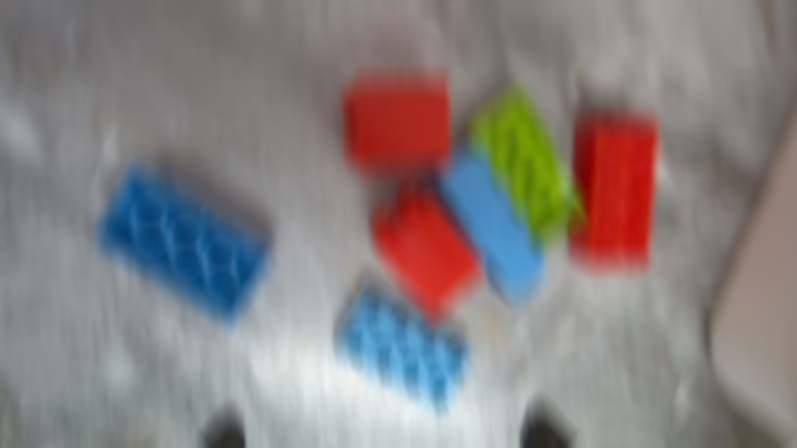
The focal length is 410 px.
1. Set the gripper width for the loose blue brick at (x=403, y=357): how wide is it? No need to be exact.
3 centimetres
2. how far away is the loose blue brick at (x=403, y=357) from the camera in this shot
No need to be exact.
20 centimetres
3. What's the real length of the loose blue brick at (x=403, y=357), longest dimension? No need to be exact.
6 centimetres
